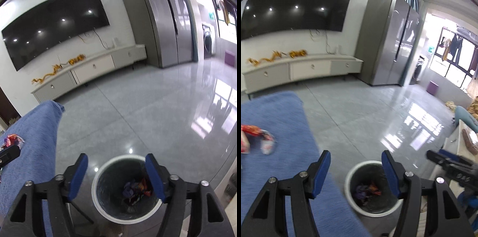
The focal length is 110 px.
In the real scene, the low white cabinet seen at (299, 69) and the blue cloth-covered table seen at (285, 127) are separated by 130.5 cm, point to point.
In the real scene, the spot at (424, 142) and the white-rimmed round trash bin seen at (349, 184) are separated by 106.7 cm, point to point.
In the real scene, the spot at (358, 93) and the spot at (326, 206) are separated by 148.9 cm, point to point.
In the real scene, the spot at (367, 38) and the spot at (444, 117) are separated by 211.7 cm, point to point.
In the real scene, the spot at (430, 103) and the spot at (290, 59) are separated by 275.6 cm, point to point.
